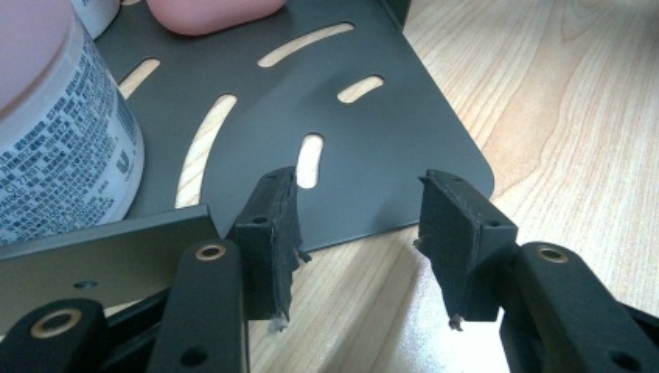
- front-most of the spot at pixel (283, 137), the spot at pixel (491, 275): The spot at pixel (491, 275).
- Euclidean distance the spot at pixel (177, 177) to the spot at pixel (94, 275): 48 millimetres.
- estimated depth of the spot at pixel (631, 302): 109 millimetres.
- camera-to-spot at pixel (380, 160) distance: 128 millimetres.
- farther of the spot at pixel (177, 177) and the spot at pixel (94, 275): The spot at pixel (177, 177).
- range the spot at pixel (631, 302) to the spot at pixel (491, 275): 84 millimetres.
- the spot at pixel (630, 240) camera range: 122 millimetres.
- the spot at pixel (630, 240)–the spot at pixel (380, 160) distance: 95 millimetres.
